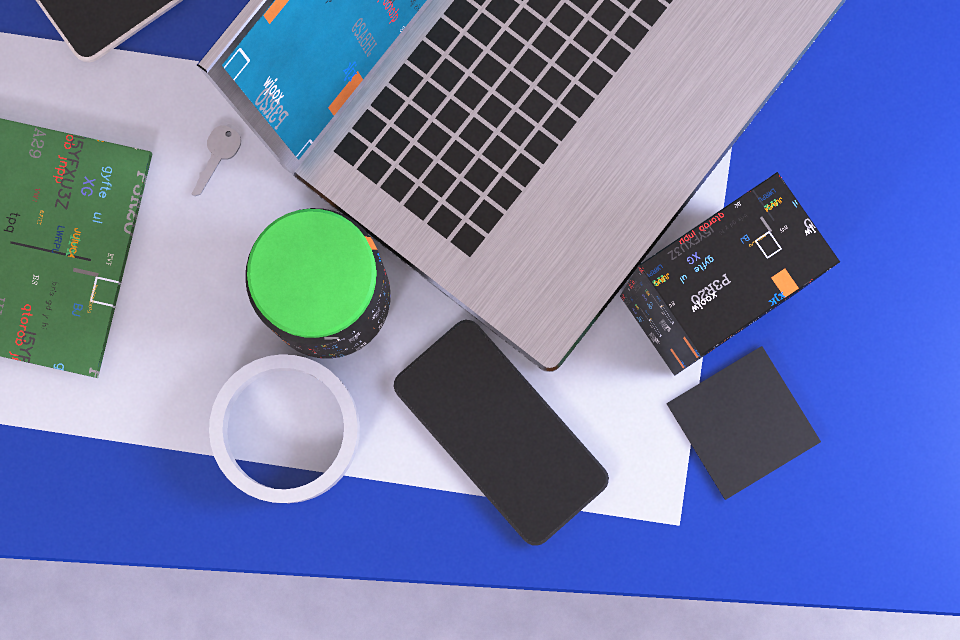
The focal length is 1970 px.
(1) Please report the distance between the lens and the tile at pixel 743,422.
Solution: 4.1 ft
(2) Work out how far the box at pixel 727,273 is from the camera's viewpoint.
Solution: 3.6 ft
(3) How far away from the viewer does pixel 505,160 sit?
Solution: 4.1 ft
